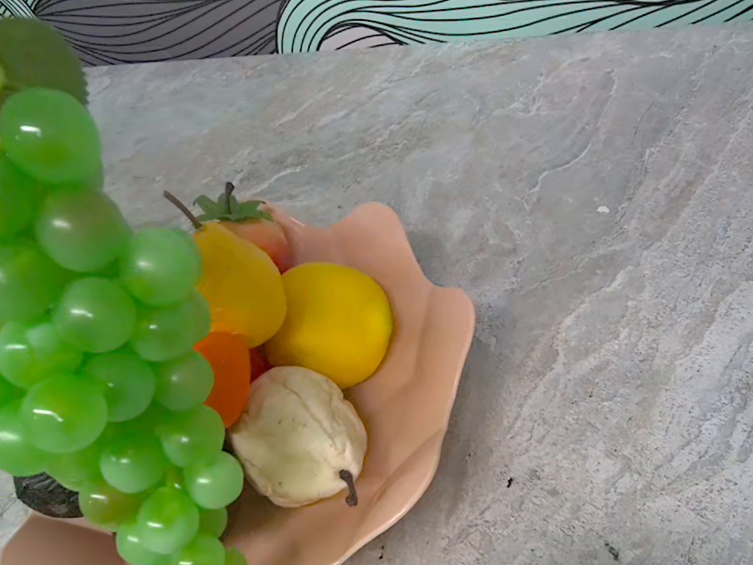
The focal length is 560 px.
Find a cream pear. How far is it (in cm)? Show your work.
Location: (300, 436)
Edge pixels: (263, 374), (331, 497)
Apparent size = sqrt((331 - 263)^2 + (497 - 374)^2) = 141 px
Real size: about 6.7 cm
Depth = focal length * real size / apparent size = 560 * 6.7 / 141 = 26.6 cm
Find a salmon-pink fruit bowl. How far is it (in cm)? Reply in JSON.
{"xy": [416, 394], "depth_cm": 30.2}
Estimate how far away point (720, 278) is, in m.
0.355
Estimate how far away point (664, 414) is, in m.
0.308
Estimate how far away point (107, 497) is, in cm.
15.5
